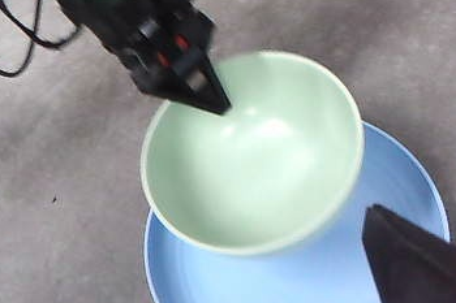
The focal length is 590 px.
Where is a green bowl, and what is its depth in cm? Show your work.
Location: (242, 182)
Edges: (163, 222), (347, 90)
Size in the image = √((347 - 163)² + (222 - 90)²) = 226 px
Physical size ≈ 13.8 cm
Distance = focal length × physical size / size in the image = 590 × 13.8 / 226 = 36.0 cm
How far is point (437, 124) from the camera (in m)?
0.431
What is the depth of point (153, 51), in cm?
34.0
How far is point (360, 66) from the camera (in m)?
0.486
